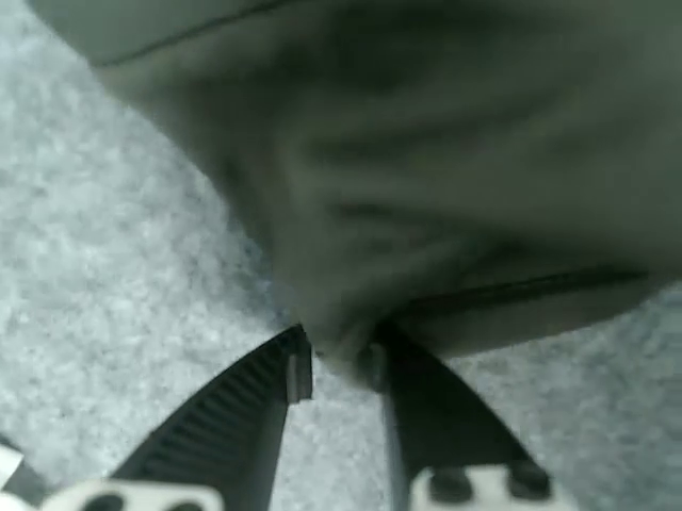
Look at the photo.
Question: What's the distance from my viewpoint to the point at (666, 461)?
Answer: Approximately 13.7cm.

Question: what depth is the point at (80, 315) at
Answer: Approximately 12.4cm.

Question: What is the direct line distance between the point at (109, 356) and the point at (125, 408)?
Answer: Approximately 1.6cm.

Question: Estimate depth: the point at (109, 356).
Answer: Approximately 12.8cm.

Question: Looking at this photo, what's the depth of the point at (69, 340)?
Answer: Approximately 12.6cm.

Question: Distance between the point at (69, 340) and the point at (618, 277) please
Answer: Approximately 13.7cm.

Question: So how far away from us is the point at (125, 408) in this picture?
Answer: Approximately 13.3cm.

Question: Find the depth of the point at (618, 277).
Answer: Approximately 11.2cm.

